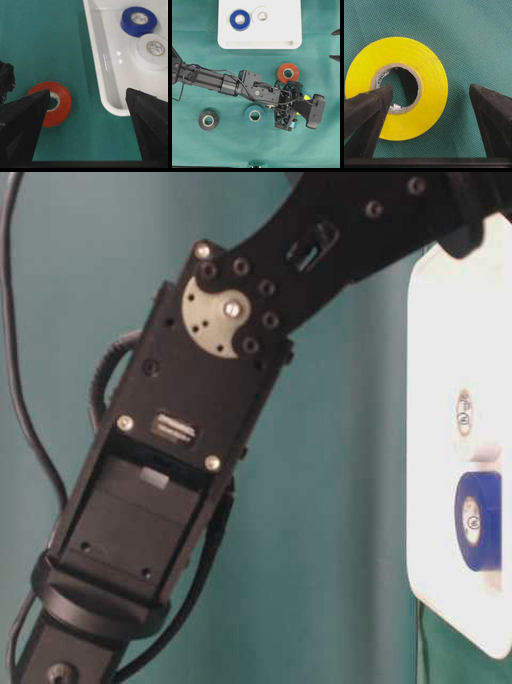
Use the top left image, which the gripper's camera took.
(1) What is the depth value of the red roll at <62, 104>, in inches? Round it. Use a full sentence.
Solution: The estimated depth of the red roll at <62, 104> from the camera is 15 inches.
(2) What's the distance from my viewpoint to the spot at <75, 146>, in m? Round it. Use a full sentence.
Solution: The camera sees the spot at <75, 146> at a depth of 0.35 meters.
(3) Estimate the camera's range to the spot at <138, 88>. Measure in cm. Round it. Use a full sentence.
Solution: The spot at <138, 88> is at a depth of 41 centimeters.
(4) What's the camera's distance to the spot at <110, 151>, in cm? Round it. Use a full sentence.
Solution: From the viewpoint of this photo, the spot at <110, 151> is 35 centimeters away.
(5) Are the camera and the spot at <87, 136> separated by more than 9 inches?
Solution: yes
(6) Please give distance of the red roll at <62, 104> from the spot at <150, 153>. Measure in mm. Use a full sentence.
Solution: The vector from the red roll at <62, 104> to the spot at <150, 153> has a length of 267 millimeters.
